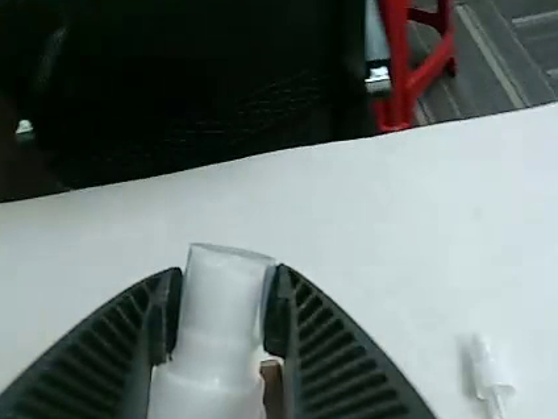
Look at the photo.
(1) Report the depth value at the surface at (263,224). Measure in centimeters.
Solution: 53.2
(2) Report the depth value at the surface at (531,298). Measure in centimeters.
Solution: 44.9
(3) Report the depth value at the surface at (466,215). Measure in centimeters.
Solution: 50.9
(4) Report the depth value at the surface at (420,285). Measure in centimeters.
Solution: 47.0
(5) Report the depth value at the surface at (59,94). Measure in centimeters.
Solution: 63.6
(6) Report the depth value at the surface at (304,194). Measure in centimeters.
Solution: 55.0
